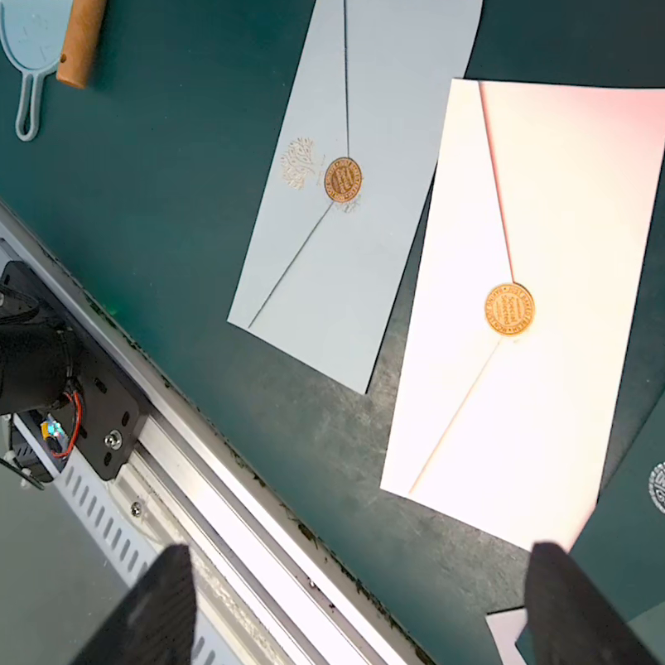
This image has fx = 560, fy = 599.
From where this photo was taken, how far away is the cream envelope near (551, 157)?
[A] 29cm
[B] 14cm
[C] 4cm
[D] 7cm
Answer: A
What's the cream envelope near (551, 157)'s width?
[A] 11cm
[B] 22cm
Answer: A
